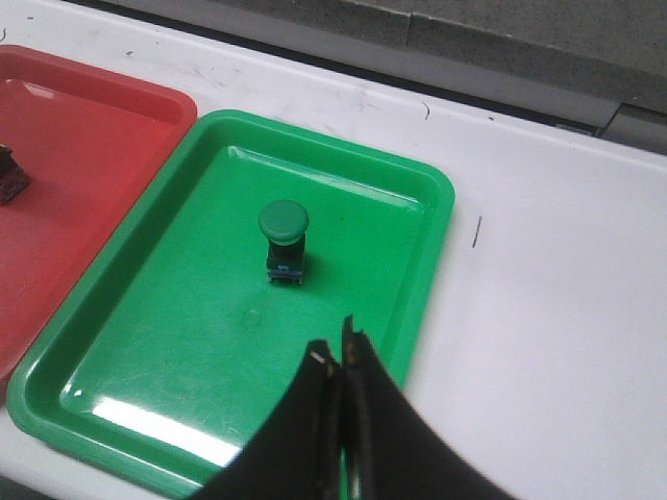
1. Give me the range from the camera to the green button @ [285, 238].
about 37.6 centimeters
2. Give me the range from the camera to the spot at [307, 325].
about 41.6 centimeters
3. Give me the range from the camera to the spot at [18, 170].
about 47.0 centimeters
